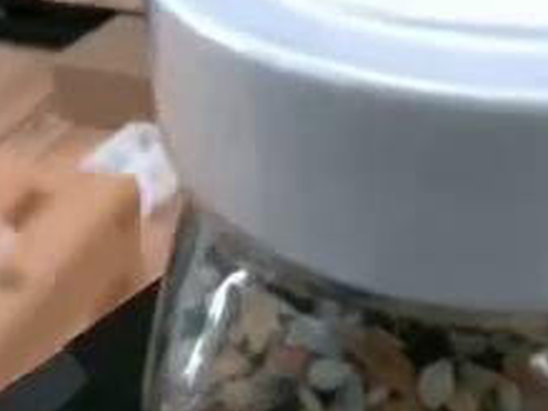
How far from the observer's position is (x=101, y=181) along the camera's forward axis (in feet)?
0.834

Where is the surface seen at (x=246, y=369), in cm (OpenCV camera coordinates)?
(-0.2, 1.2, 6.3)

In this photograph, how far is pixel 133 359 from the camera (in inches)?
2.92

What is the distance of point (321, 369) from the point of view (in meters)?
0.061

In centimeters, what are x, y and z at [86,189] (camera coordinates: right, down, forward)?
(-5.7, -0.5, 25.1)

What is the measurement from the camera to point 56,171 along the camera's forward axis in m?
0.259

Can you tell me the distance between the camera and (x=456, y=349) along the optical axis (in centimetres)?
6.0

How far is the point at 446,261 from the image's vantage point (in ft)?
0.179

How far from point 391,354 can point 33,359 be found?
18.2 cm

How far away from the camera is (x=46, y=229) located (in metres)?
0.232

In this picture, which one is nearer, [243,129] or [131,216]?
[243,129]

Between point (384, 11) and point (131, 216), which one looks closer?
point (384, 11)

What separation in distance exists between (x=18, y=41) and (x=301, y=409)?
76.6 centimetres

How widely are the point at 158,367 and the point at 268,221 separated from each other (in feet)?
0.057

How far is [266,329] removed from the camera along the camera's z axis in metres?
0.063

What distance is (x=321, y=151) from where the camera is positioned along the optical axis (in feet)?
0.177

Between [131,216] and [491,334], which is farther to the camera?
[131,216]

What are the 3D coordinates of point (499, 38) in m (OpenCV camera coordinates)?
(0.015, -0.011, 0.053)
